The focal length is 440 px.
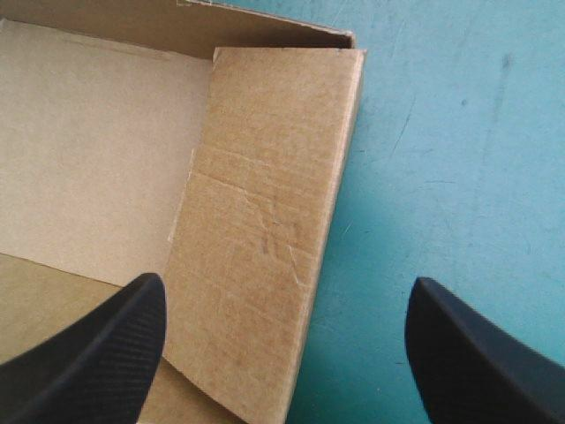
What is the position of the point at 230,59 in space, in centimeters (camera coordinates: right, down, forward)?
(-2.8, -7.4, 24.4)

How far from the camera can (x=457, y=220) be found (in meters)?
0.290

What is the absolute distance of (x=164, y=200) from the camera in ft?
1.052

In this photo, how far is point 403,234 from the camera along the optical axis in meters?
0.295

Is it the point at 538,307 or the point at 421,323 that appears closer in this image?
the point at 421,323

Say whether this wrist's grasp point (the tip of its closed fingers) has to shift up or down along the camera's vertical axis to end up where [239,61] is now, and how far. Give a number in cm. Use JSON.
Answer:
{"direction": "up", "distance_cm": 10.3}

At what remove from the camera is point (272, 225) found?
0.205 meters

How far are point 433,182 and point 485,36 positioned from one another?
0.334ft

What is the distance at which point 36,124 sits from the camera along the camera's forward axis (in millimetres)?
336

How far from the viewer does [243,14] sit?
208mm

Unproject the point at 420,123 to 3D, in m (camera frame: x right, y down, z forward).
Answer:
(0.094, -0.046, 0.296)

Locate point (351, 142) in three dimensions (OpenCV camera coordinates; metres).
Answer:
(0.049, -0.034, 0.302)

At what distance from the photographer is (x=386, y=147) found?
0.299m

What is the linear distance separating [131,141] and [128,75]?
1.94 inches

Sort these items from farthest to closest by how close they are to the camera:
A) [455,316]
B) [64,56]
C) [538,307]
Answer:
[64,56]
[538,307]
[455,316]

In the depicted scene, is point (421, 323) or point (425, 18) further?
point (425, 18)

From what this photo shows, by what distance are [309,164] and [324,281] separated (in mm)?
131

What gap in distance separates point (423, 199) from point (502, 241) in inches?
2.21

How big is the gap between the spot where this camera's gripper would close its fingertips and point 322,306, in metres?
0.188

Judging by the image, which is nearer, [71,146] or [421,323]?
[421,323]

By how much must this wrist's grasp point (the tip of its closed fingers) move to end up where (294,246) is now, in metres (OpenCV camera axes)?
(0.004, -0.008, 0.073)

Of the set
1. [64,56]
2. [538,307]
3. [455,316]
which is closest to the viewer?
[455,316]

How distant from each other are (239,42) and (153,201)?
13.6cm

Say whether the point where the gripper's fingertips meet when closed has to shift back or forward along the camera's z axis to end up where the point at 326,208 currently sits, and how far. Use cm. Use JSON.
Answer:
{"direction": "forward", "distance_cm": 6.5}

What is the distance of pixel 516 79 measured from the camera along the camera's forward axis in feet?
0.942

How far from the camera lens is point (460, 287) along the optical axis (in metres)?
0.289

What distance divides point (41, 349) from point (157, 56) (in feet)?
0.909
